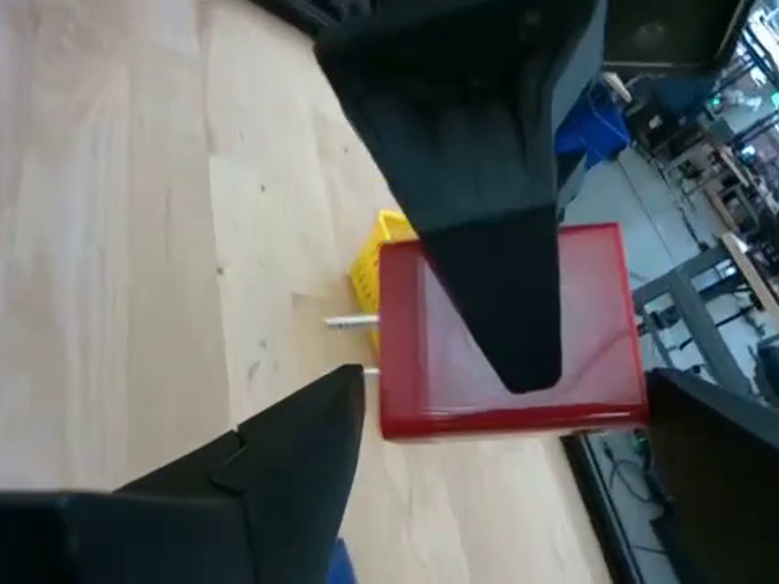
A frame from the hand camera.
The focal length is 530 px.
the red block seen at column 445, row 398 depth estimate (centimetres): 9.5
left or right the red block seen at column 445, row 398: left
